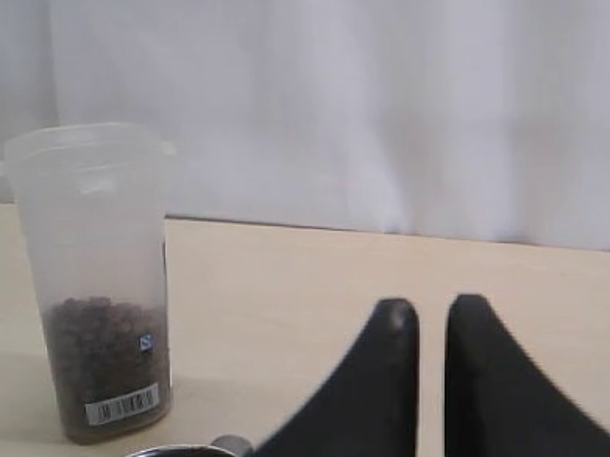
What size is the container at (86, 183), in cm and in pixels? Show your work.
Physical span ≈ 17.6 cm
Edges: (74, 126), (147, 425)
Span in the image = sqrt((147 - 74)^2 + (425 - 126)^2) = 308 px
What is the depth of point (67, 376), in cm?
42.2
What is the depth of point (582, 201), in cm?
66.9
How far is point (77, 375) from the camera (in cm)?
42.0
